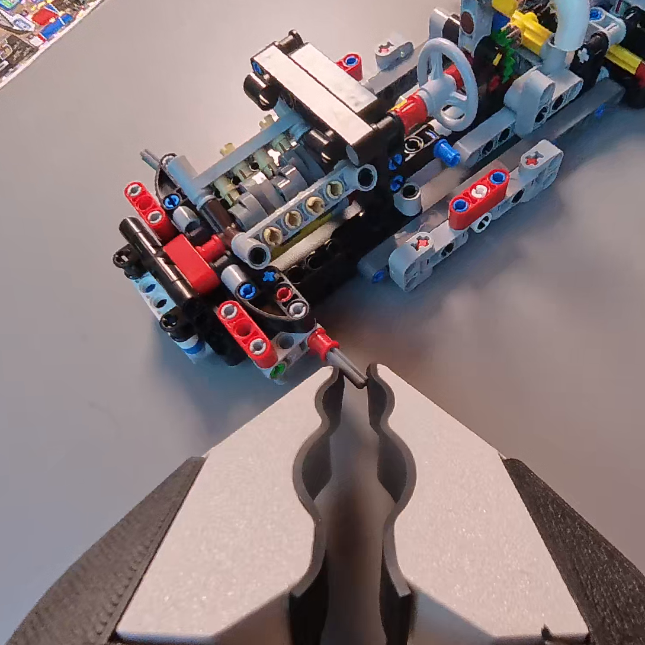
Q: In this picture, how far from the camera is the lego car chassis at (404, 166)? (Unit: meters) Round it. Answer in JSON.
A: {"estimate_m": 0.16}
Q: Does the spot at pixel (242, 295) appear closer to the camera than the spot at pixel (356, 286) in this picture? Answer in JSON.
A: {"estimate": true}
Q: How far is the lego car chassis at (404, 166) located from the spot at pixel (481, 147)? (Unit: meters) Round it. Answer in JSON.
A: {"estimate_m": 0.03}
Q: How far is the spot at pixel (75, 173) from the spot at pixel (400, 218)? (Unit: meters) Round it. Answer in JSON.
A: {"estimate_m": 0.15}
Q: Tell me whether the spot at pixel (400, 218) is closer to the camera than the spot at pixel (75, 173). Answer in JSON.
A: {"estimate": true}
